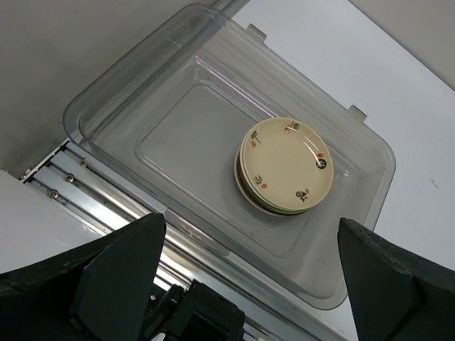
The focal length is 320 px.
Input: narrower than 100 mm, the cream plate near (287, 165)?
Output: no
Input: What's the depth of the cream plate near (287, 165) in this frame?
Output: 50.2 cm
